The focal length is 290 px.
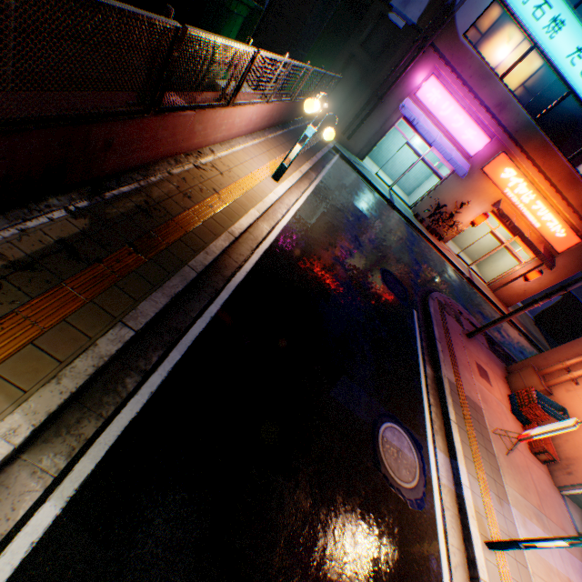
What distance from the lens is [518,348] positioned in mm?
15938

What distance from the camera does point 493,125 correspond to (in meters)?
14.7

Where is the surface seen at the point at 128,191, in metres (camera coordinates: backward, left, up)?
(-4.57, 2.55, 1.57)

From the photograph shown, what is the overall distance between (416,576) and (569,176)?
19.4 m

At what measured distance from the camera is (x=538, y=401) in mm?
8859

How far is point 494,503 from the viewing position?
5836 millimetres

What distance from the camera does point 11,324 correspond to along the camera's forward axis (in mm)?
2713

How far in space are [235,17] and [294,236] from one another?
32715mm

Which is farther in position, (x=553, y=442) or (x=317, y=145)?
(x=317, y=145)

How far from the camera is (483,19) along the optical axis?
13.3 metres

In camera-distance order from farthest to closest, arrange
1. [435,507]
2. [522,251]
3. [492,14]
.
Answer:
[522,251]
[492,14]
[435,507]

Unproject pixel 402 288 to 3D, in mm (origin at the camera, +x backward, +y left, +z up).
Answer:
(-10180, -3897, 80)

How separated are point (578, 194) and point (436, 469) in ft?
58.5

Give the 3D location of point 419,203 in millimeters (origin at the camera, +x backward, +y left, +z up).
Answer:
(-17891, -7911, 5395)

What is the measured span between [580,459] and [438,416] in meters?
4.95

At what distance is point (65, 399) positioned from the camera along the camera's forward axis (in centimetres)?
265

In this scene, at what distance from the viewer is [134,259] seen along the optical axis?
391cm

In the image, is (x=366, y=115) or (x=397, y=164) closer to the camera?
(x=366, y=115)

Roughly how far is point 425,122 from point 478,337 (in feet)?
37.5

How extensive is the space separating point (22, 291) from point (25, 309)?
0.22 metres

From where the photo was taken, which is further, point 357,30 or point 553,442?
point 357,30

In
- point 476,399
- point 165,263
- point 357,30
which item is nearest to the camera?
point 165,263

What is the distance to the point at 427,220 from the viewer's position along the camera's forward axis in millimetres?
18312
